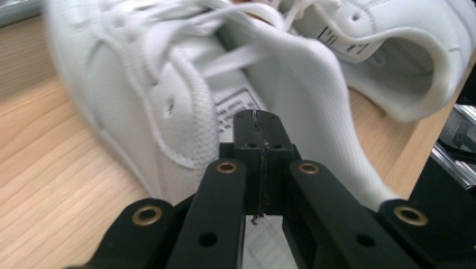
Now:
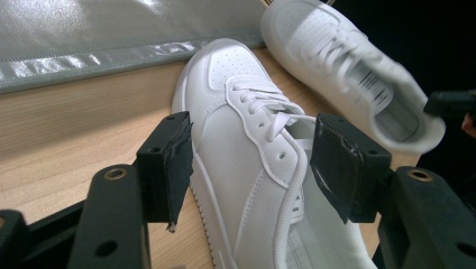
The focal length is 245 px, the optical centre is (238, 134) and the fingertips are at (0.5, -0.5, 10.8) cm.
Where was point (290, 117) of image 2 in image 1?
[196, 21]
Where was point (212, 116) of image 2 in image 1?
[91, 67]
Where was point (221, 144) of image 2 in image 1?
[115, 106]
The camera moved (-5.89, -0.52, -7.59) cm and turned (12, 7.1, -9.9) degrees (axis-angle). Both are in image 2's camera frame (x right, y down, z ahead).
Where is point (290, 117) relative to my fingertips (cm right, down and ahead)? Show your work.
In image 1: (196, 21)
Lens distortion: small
Without the rotation = (196, 21) rotated by (-12, -7.1, 9.9) degrees = (183, 69)
Disparity in x = 183 - 290 = -107 px
Pixels from centre = 183 - 238 = -55 px
Depth = (focal length · move right - pixels from centre · move ahead) / disparity = (245 · (-5.89) - (-55) · (-7.59)) / (-107) = (-1443.05 - 417.45) / (-107) = -1860.5 / (-107) = 17.4 cm
Right of the camera = (x - centre x) · depth / focal length = (290 - 238) · 17.4 / 245 = 3.7 cm
Down from the camera = (y - centre y) · depth / focal length = (117 - 134) · 17.4 / 245 = -1.2 cm
Offset = (right, down, depth) - fingertips = (3.7, -1.2, 17.4) - (0.5, -0.5, 10.8) = (3.2, -0.7, 6.6) cm
Between the fingers? no
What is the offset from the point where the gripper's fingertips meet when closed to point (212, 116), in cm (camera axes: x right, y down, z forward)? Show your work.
In image 1: (91, 67)
Lens distortion: small
Without the rotation = (91, 67) rotated by (-12, -7.1, 9.9) degrees = (65, 89)
Disparity in x = 65 - 212 = -147 px
Pixels from centre = 65 - 238 = -173 px
Depth = (focal length · move right - pixels from centre · move ahead) / disparity = (245 · (-5.89) - (-173) · (-7.59)) / (-147) = (-1443.05 - 1313.07) / (-147) = -2756.12 / (-147) = 18.7 cm
Right of the camera = (x - centre x) · depth / focal length = (212 - 238) · 18.7 / 245 = -2.0 cm
Down from the camera = (y - centre y) · depth / focal length = (116 - 134) · 18.7 / 245 = -1.4 cm
Offset = (right, down, depth) - fingertips = (-2.0, -1.4, 18.7) - (0.5, -0.5, 10.8) = (-2.5, -0.9, 7.9) cm
Between the fingers? no
